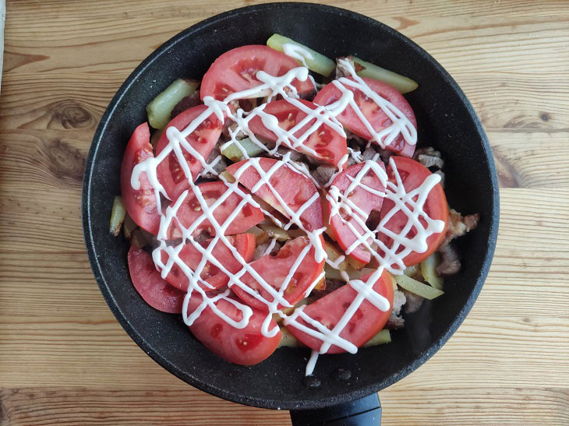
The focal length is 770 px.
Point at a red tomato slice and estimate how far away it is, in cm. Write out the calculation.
Location: (246, 71)
Opposite edges: (202, 79), (298, 64)
Apparent span = sqrt((298 - 202)^2 + (79 - 64)^2) = 97 px
Real span ≈ 6.0 cm
Distance = focal length * real span / apparent span = 770 * 6.0 / 97 = 47.6 cm
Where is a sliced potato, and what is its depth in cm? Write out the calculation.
Location: (304, 53)
Opposite edges: (270, 37), (333, 70)
Apparent span = sqrt((333 - 270)^2 + (70 - 37)^2) = 71 px
Real span ≈ 4.5 cm
Distance = focal length * real span / apparent span = 770 * 4.5 / 71 = 48.8 cm
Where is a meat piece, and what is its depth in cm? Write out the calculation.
Location: (459, 225)
Opposite edges: (440, 243), (478, 213)
Apparent span = sqrt((478 - 440)^2 + (243 - 213)^2) = 48 px
Real span ≈ 2.9 cm
Distance = focal length * real span / apparent span = 770 * 2.9 / 48 = 46.5 cm
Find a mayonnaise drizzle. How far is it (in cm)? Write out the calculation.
Location: (313, 236)
Opposite edges: (159, 241), (437, 175)
Apparent span = sqrt((437 - 159)^2 + (241 - 175)^2) = 286 px
Real span ≈ 17.1 cm
Distance = focal length * real span / apparent span = 770 * 17.1 / 286 = 46.0 cm
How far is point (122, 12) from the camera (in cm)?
52.7
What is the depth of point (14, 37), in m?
0.530
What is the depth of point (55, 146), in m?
0.518
